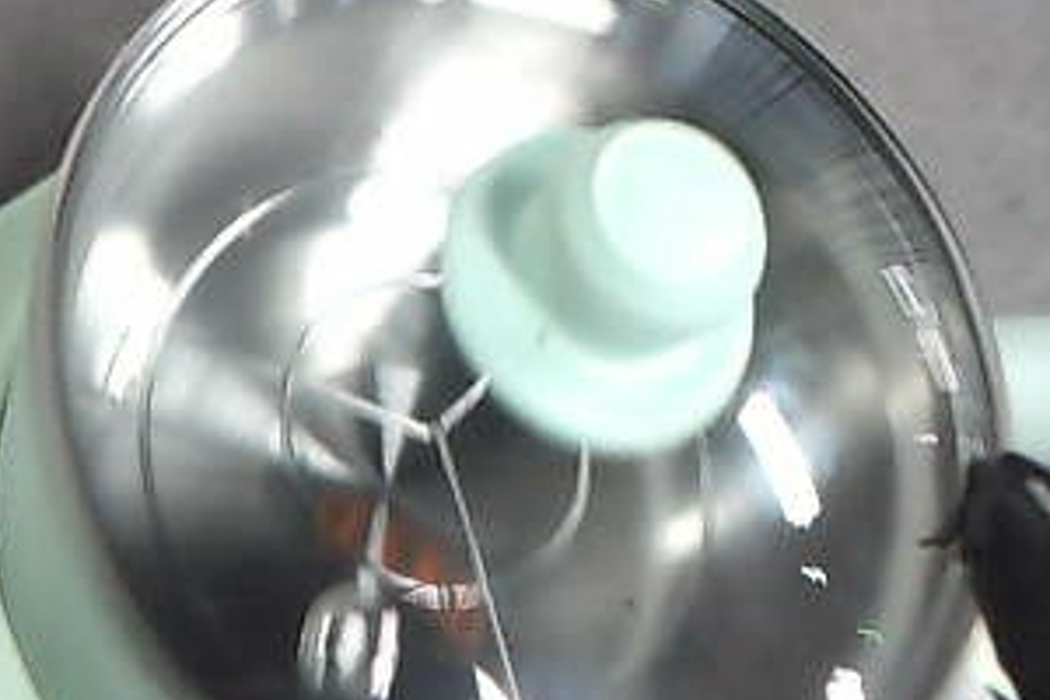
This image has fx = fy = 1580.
For a two-finger grasp, how wide is the green knob located at (617,281) (mm)?
Answer: Roughly 44 millimetres.
What's the range from the camera to the green knob located at (617,281) (mm)?
Answer: Roughly 211 millimetres.
